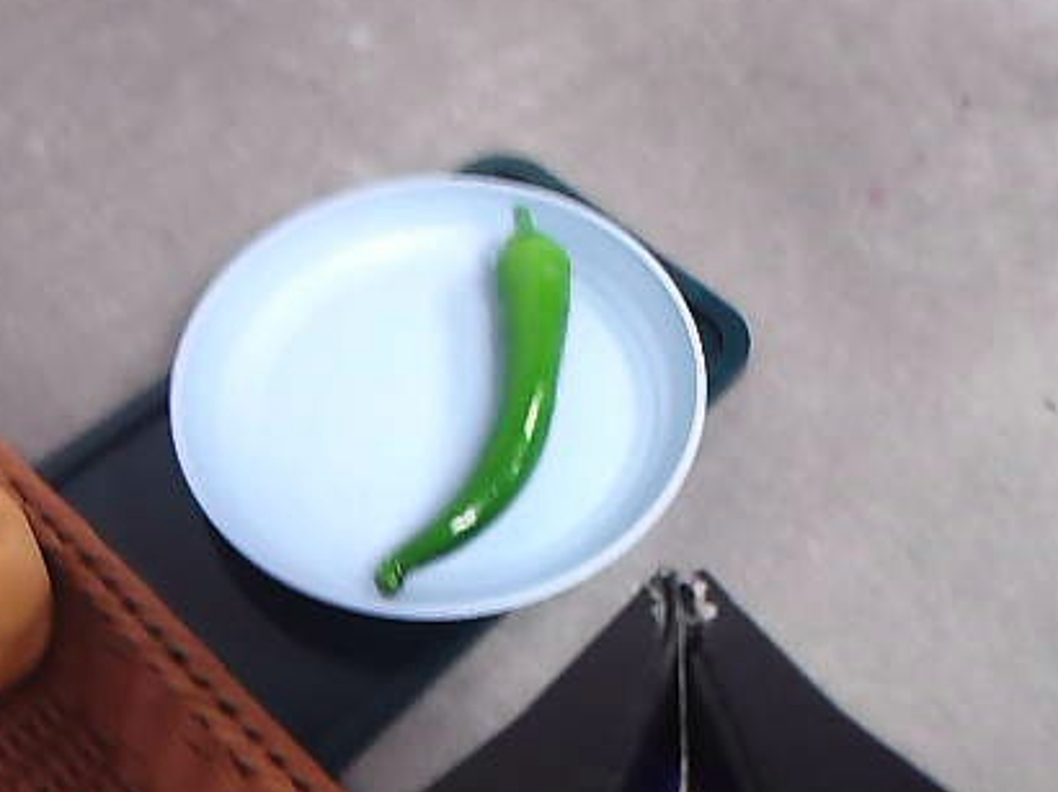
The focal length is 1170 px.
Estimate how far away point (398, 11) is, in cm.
60.5
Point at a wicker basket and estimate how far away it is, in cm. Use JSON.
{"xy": [132, 736], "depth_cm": 37.3}
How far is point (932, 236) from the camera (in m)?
0.561
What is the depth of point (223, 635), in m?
0.413
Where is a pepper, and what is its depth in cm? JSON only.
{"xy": [535, 269], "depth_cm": 49.4}
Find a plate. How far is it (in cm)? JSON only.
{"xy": [339, 362], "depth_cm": 48.1}
